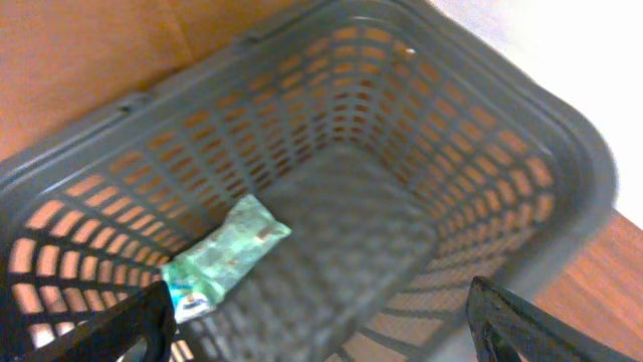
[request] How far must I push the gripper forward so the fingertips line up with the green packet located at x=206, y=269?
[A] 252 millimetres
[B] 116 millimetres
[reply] [A]
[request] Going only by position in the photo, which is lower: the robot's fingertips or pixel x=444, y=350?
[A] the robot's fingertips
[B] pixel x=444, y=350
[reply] [B]
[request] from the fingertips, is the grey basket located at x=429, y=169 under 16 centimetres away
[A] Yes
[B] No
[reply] [B]
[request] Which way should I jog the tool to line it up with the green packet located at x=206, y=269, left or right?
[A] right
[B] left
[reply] [B]
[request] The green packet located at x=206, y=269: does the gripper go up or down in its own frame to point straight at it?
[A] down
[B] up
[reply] [A]
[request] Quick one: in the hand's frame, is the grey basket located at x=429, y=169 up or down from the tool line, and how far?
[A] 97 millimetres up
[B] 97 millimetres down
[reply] [B]
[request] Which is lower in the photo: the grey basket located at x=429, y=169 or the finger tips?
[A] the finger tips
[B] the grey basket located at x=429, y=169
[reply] [A]
